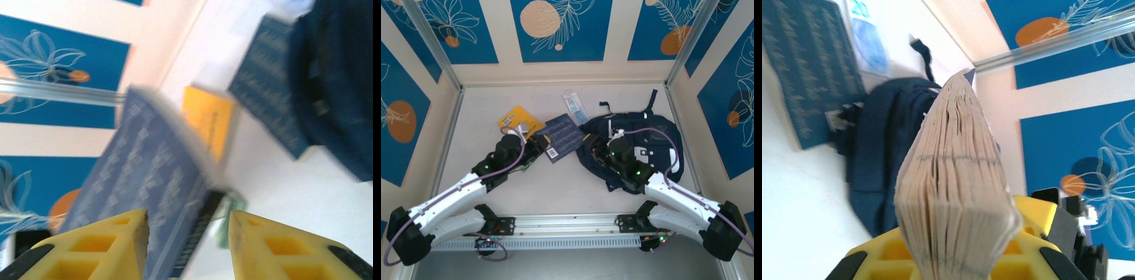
### Compute the depth of the dark navy book near (x=951, y=175) in camera coordinates. Roughly is fine.
6 centimetres

### Tell me the distance from the viewpoint to pixel (x=787, y=259). Roughly is fine.
23 centimetres

### What is the Euclidean distance between the dark navy book near (x=951, y=175) and pixel (x=789, y=153)? Roughly is fine.
26 centimetres

### Tell me how far into the scene pixel (x=777, y=258) sits, measured from the camera. Roughly is fine.
23 centimetres

### how far apart pixel (x=777, y=258) and pixel (x=787, y=259)
Roughly is fine.
1 centimetre

### How far back is pixel (x=1030, y=13) relative to pixel (x=789, y=153), as seen by the camera? Roughly is fine.
40 centimetres

### what is distance of pixel (x=765, y=92) to the camera
Roughly is fine.
24 centimetres

